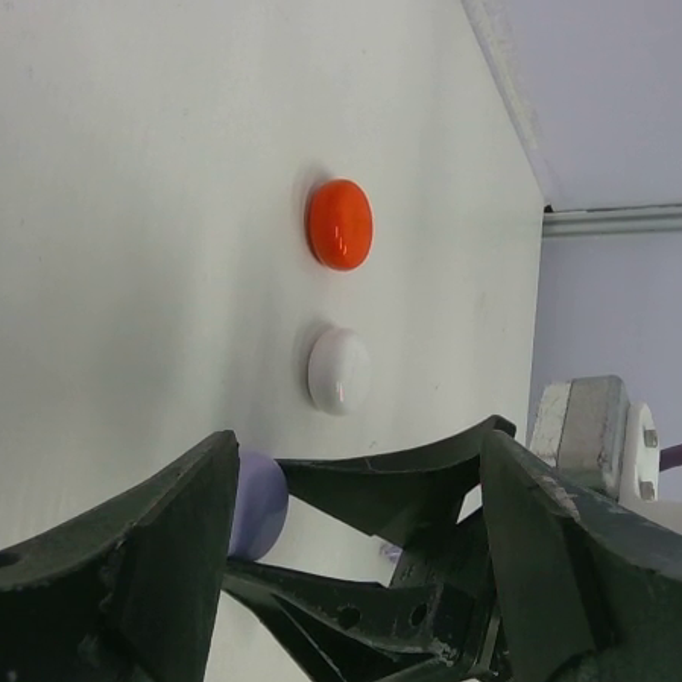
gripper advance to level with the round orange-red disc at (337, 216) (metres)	0.175
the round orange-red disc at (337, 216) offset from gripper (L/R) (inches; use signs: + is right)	-0.4
